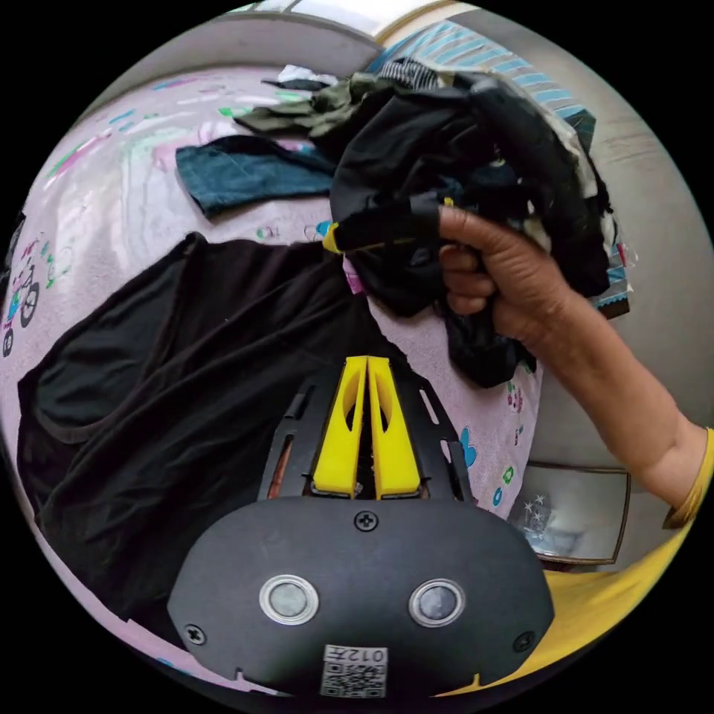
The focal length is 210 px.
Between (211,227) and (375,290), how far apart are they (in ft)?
0.736

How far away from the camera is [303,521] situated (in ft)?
0.149

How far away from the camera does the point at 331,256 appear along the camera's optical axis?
22.1 cm

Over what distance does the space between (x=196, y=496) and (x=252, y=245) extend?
0.252 meters

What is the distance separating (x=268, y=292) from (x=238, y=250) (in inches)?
2.39

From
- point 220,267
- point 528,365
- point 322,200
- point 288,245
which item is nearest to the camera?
point 220,267

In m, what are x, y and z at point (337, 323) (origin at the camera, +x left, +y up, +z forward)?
(0.025, 0.043, 0.224)

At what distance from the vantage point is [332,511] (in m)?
0.048

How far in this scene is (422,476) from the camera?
63mm

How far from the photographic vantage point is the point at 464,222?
3.72 inches

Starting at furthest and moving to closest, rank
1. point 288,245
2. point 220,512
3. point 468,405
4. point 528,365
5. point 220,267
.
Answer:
point 528,365 → point 468,405 → point 288,245 → point 220,267 → point 220,512

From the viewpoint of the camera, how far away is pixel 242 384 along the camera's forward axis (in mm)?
171

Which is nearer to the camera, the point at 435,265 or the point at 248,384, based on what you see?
the point at 248,384

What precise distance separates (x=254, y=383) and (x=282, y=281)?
0.109m

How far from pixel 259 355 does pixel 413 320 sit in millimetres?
231

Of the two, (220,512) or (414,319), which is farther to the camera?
(414,319)

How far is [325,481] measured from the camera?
62mm

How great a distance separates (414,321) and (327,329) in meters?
0.158

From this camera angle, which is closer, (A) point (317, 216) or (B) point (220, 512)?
(B) point (220, 512)

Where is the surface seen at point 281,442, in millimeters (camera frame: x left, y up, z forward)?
(30, -30, 73)

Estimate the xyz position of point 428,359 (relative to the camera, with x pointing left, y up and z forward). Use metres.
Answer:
(-0.107, 0.006, 0.318)

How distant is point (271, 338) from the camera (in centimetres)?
18.9

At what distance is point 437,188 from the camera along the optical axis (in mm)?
258
